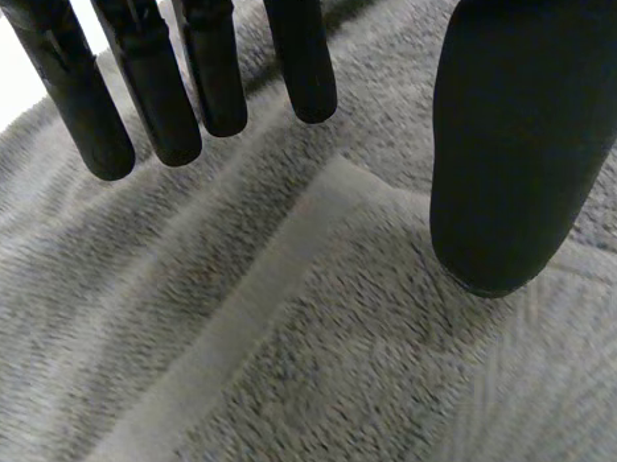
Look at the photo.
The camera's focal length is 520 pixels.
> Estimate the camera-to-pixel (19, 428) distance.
around 154 millimeters
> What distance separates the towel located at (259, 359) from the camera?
around 129 millimeters
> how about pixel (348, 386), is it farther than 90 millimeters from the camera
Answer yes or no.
yes
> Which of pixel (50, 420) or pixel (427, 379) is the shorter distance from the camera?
pixel (427, 379)
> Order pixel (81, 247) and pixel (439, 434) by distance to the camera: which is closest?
pixel (439, 434)
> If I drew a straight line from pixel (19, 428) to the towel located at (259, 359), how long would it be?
around 85 millimeters
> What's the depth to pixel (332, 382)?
around 119 millimeters
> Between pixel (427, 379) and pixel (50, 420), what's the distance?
around 111 millimeters
